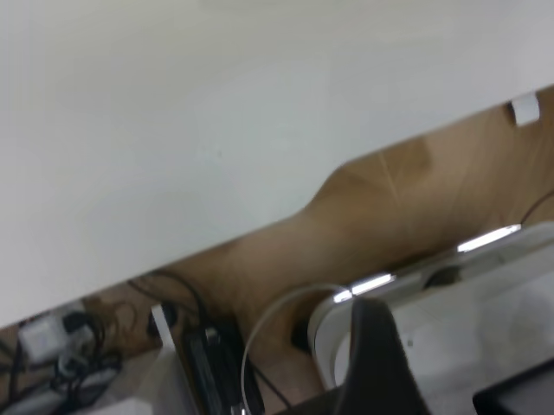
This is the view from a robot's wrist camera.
What's the distance from my viewpoint to the spot at [63, 67]?
A) 0.407 meters B) 0.778 meters
=> A
Estimate how far from the lens the spot at [59, 62] is.
A) 0.407 meters B) 0.231 meters C) 0.716 meters D) 1.260 meters
=> A
How much distance separates the camera from the spot at [468, 40]?
A) 0.095 meters B) 0.204 meters C) 0.438 meters
=> C
Next, the distance between the spot at [278, 92] and the spot at [315, 56].
A) 0.022 meters B) 0.042 meters
=> B
depth of the spot at [412, 37]
A) 0.200 meters B) 0.433 meters C) 0.638 meters D) 0.294 meters
=> B
How much distance lies between the spot at [412, 37] and the spot at [468, 40], point to point?
A) 0.071 meters B) 0.047 meters
=> B
What is the direct line distance between the spot at [63, 67] and the spot at [264, 34]?
A) 0.093 meters B) 0.156 meters C) 0.056 meters
=> B
